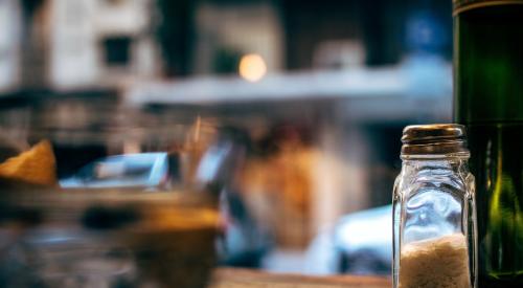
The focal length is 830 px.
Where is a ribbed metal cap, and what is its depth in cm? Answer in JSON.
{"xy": [434, 139], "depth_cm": 41.3}
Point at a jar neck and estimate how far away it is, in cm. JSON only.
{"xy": [436, 163], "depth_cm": 43.6}
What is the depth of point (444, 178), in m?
0.44
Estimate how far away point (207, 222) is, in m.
0.43
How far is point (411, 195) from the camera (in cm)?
44.2
